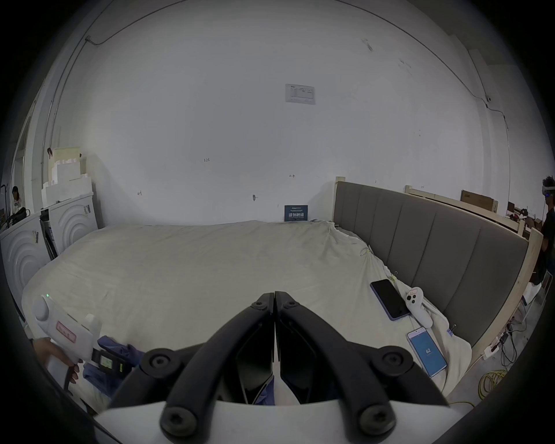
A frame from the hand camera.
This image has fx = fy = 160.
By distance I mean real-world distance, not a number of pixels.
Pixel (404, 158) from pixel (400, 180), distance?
23.1 centimeters
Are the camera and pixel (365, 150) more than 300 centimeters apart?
nope
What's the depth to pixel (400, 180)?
124.4 centimeters
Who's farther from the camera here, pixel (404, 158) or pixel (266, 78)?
pixel (404, 158)
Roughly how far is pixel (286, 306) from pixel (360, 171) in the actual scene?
136.9 centimeters
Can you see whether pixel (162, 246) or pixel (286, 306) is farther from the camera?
pixel (162, 246)
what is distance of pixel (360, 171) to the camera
118.6 centimeters
